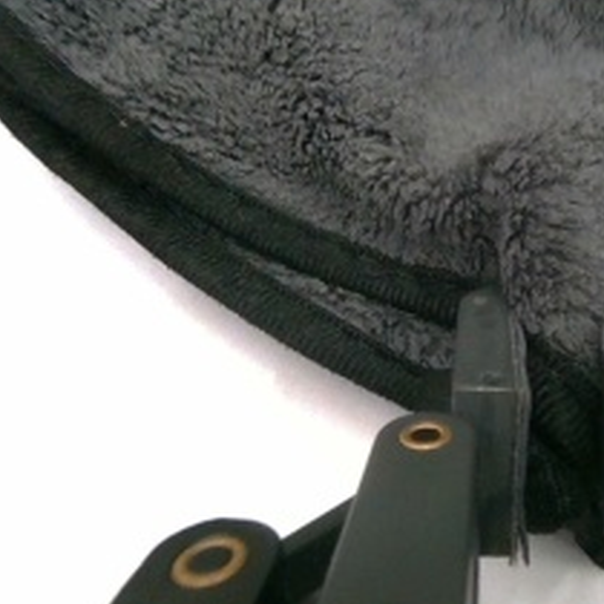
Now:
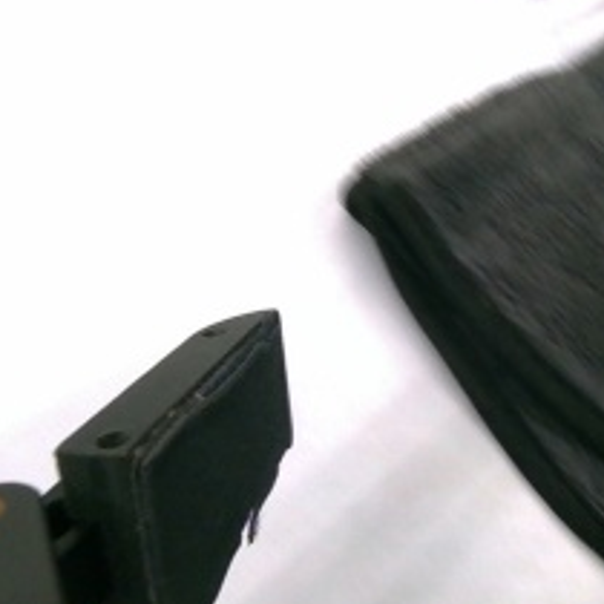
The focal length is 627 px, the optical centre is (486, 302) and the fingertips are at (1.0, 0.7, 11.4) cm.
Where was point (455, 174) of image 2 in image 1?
out of view
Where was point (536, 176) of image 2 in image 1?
out of view
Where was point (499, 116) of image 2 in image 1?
out of view
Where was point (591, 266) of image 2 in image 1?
[263, 54]
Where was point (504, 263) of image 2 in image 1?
[151, 73]
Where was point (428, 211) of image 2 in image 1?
[24, 18]
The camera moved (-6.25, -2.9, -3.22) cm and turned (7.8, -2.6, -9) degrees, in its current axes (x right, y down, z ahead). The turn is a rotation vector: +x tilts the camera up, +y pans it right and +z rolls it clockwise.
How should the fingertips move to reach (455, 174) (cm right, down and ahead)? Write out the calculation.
In image 1: out of view, so can't triangulate
Depth by eye ≈ 18.0 cm
Right of the camera = (x - centre x) × depth / focal length = (455 - 486) × 18.0 / 627 = -0.9 cm
Down from the camera = (y - centre y) × depth / focal length = (174 - 302) × 18.0 / 627 = -3.7 cm
From the fingertips = (right, down, depth) - fingertips = (-0.9, -3.7, 18.0) - (1.0, 0.7, 11.4) = (-1.9, -4.4, 6.6) cm
Between the fingers? no
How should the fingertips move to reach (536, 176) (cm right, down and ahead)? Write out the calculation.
In image 1: out of view, so can't triangulate
Depth by eye ≈ 18.6 cm
Right of the camera = (x - centre x) × depth / focal length = (536 - 486) × 18.6 / 627 = 1.5 cm
Down from the camera = (y - centre y) × depth / focal length = (176 - 302) × 18.6 / 627 = -3.7 cm
From the fingertips = (right, down, depth) - fingertips = (1.5, -3.7, 18.6) - (1.0, 0.7, 11.4) = (0.5, -4.4, 7.2) cm
Between the fingers? no
